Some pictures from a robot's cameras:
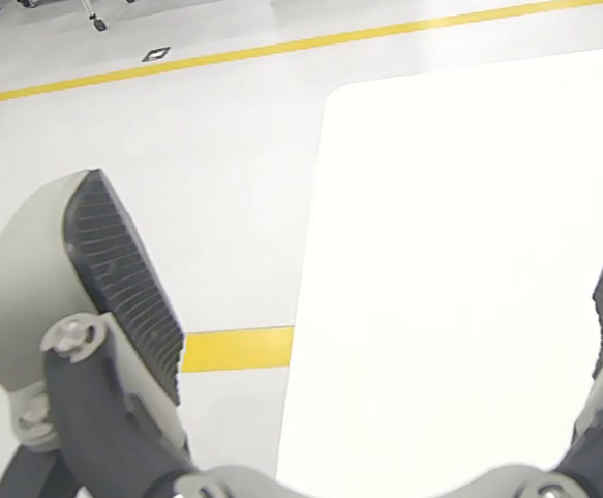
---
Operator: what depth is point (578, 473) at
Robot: around 67 millimetres
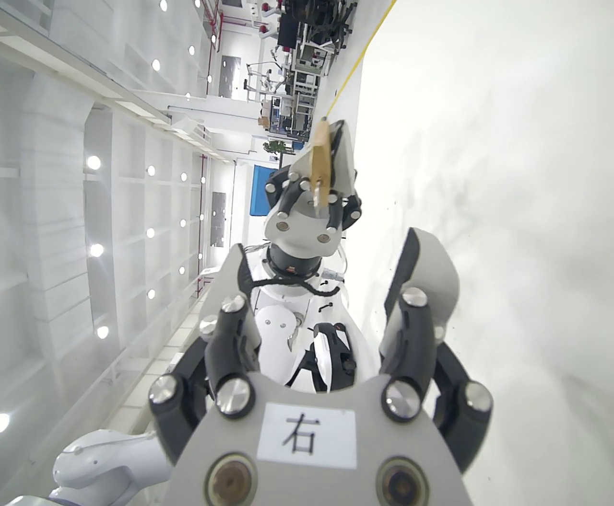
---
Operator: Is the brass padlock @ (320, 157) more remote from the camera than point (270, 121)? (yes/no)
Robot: no
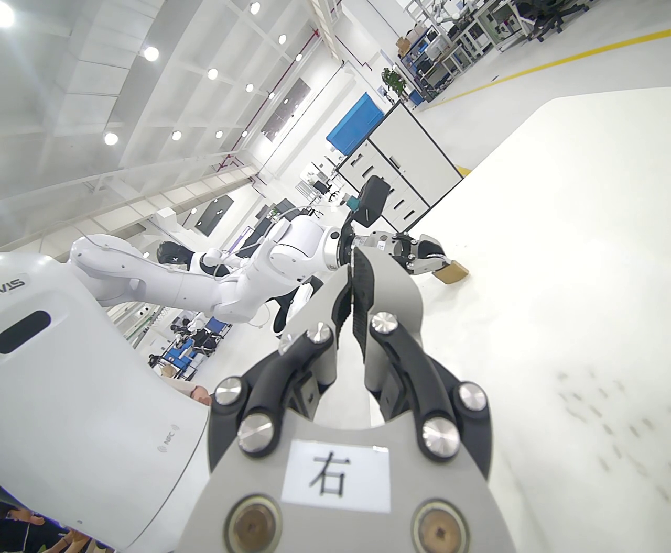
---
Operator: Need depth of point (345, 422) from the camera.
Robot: around 386 millimetres
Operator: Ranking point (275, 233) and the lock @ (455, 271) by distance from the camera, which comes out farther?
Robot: point (275, 233)
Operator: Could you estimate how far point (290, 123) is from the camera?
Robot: around 5492 millimetres
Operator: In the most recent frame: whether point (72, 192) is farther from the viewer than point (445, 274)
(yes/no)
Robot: yes
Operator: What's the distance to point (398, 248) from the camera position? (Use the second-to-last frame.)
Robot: around 327 millimetres
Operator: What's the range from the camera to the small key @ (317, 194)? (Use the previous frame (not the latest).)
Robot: around 147 millimetres
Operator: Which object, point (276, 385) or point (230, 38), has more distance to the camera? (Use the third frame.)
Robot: point (230, 38)
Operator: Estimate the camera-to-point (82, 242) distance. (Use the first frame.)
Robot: around 101 millimetres
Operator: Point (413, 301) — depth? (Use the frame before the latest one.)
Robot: around 84 millimetres
